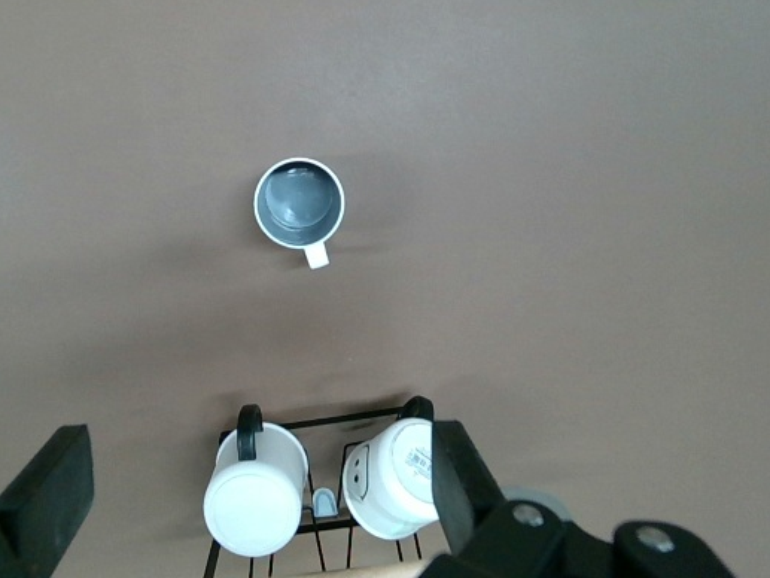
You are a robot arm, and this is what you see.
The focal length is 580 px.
With sorted(objs, key=lambda o: o.x), would the cup appear after or before a detection at the image's centre column? Answer: before
Between the cup and the white mug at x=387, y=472, which has the larger pixel column number, counting from the image's left edge: the white mug or the cup? Answer: the white mug
